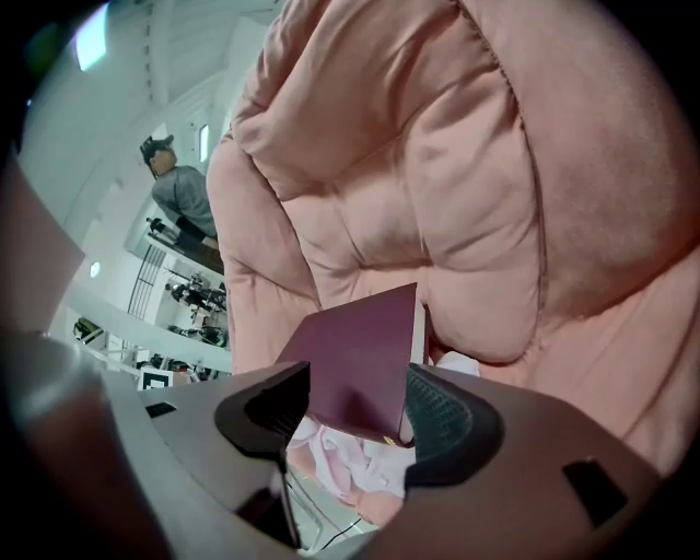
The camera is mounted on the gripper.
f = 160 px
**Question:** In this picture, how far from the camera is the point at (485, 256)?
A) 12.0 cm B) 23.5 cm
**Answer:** A

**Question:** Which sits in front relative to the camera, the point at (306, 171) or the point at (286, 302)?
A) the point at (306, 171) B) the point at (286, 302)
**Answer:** A

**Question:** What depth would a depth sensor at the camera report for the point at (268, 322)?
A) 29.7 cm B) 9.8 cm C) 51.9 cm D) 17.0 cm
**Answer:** A

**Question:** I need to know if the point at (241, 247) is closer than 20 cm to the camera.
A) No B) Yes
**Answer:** A

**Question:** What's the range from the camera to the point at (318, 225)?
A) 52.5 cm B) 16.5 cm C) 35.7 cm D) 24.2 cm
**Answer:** D

